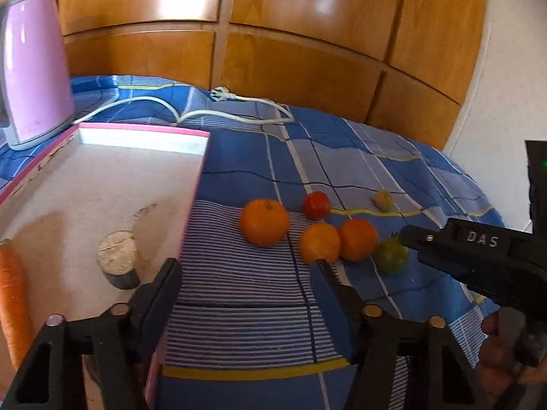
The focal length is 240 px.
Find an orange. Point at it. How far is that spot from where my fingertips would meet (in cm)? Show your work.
Where the fingertips would meet: pixel (244, 260), depth: about 13.1 cm
Orange: pixel (265, 221), depth: about 18.4 cm
Ahead = object depth - fingertip depth = 18.4 - 13.1 = 5.3 cm
Right of the fingertips: about 1.6 cm
Down from the fingertips: about -1.7 cm
Total distance = sqrt(ahead^2 + right^2 + down^2) = sqrt(5.3^2 + 1.6^2 + (-1.7)^2) = 5.8 cm
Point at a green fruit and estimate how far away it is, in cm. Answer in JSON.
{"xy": [390, 256], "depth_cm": 18.0}
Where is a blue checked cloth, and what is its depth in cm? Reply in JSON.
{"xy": [252, 360], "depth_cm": 12.0}
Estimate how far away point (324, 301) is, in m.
0.09
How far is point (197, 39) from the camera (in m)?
0.39
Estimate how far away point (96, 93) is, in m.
0.40
